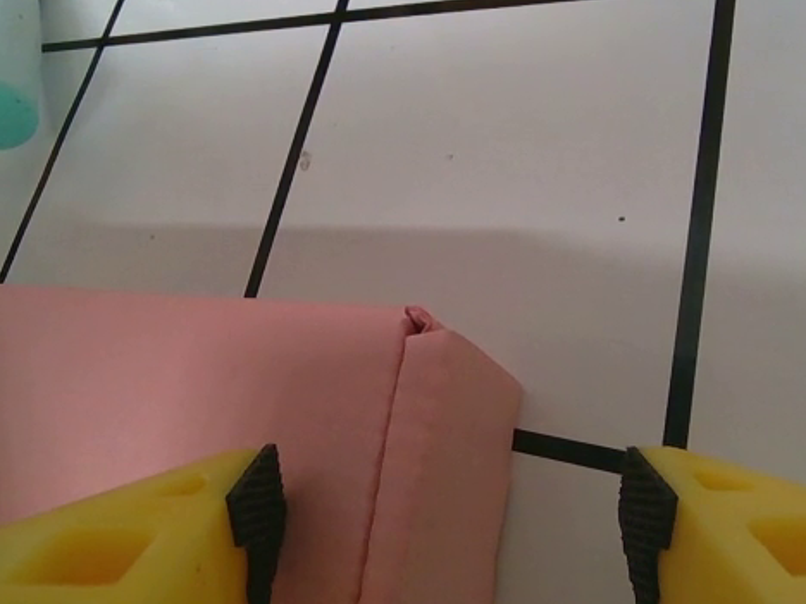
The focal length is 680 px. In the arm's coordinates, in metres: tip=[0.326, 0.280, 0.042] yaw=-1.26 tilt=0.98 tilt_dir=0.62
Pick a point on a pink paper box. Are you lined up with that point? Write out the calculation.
Pink paper box: pixel (37, 400)
Spot straight below the gripper: (452, 487)
Gap right in the picture ≈ -0.075 m
Gap up in the picture ≈ 0.017 m
Picture right, in the arm's axes = (cos(yaw), sin(yaw)) = (cos(-1.26), sin(-1.26)) = (0.306, -0.952)
Picture up, in the arm's axes = (-sin(yaw), cos(yaw)) = (0.952, 0.306)
Move = gap right × picture right + gap up × picture up = -0.075 × (0.306, -0.952) + 0.017 × (0.952, 0.306) = (-0.007, 0.077) m
New position = tip + move = (0.326, 0.280) + (-0.007, 0.077) = (0.319, 0.357) m
Distance to move = √((-0.007)² + 0.077²) = 0.077 m
Lined up (within 0.02 m)? 0.077 ≥ 0.02, so no
